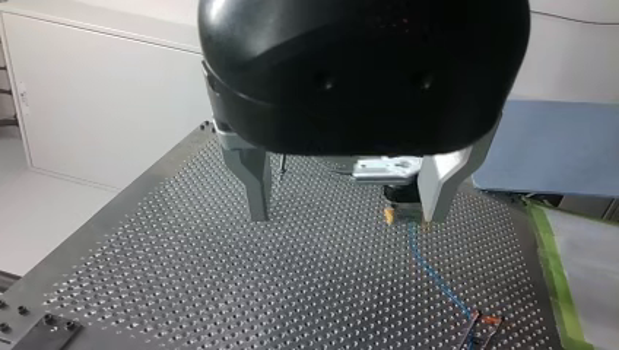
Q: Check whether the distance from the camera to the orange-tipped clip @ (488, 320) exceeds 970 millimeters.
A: No.
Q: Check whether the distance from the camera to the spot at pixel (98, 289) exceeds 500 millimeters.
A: Yes.
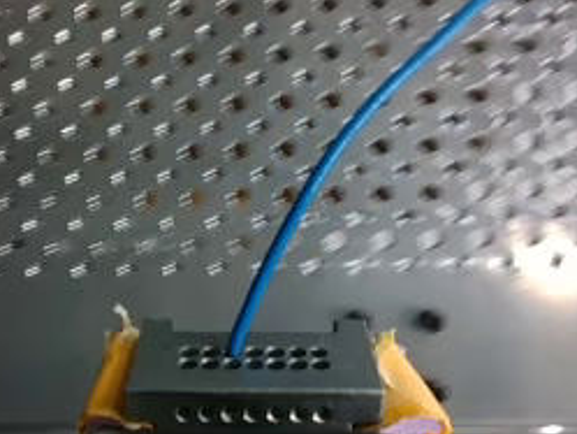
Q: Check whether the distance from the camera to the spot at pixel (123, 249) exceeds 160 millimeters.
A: Yes.
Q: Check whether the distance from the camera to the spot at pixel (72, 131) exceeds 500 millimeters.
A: No.
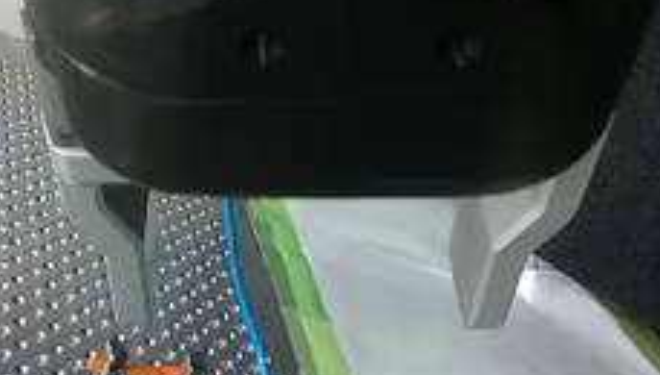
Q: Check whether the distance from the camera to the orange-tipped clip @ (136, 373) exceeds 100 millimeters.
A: Yes.
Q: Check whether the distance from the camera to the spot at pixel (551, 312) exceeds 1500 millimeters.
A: No.
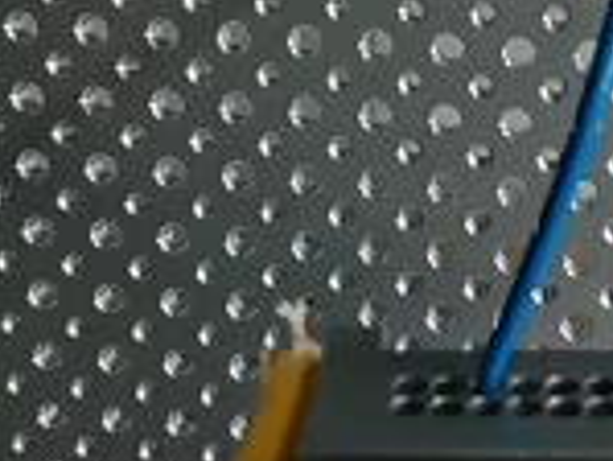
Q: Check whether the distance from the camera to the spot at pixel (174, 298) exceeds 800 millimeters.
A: No.
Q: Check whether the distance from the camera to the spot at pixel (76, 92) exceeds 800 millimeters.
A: No.
